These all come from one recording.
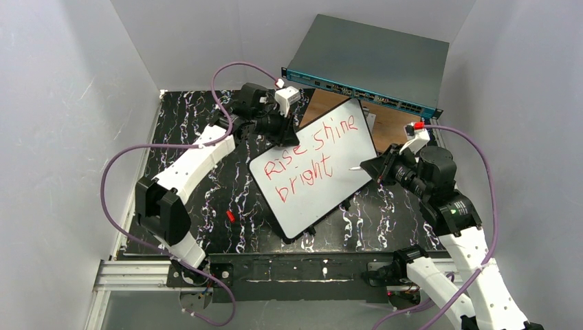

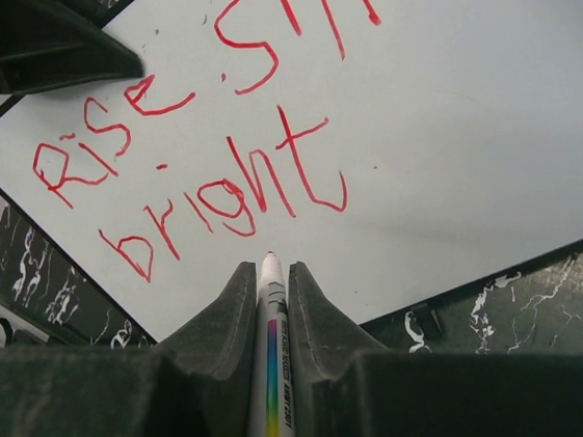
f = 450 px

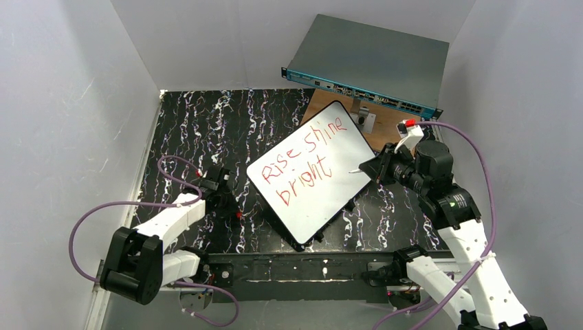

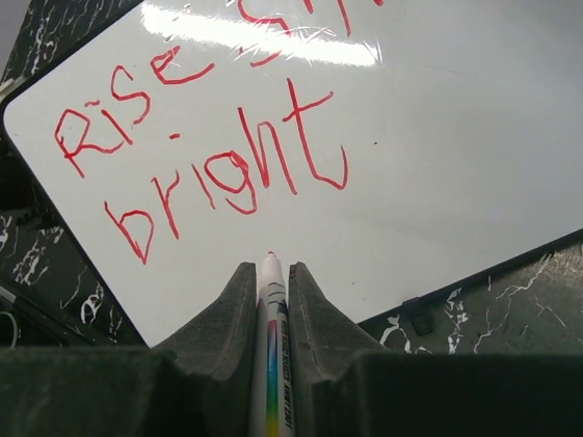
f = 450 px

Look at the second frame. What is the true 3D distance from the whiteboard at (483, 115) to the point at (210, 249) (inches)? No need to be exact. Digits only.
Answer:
9
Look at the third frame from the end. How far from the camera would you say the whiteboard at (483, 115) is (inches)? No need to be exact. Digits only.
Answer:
11
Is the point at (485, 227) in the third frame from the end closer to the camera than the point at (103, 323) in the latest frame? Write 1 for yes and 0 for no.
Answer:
1
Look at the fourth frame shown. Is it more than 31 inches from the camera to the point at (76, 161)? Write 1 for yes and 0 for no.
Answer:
0
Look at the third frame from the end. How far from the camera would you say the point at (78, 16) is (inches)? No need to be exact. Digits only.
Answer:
10
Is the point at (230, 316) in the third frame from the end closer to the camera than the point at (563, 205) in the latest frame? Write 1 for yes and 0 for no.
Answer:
1
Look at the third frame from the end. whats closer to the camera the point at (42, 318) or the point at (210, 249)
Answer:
point at (210, 249)
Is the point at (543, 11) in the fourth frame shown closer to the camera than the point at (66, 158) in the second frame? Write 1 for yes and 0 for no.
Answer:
1
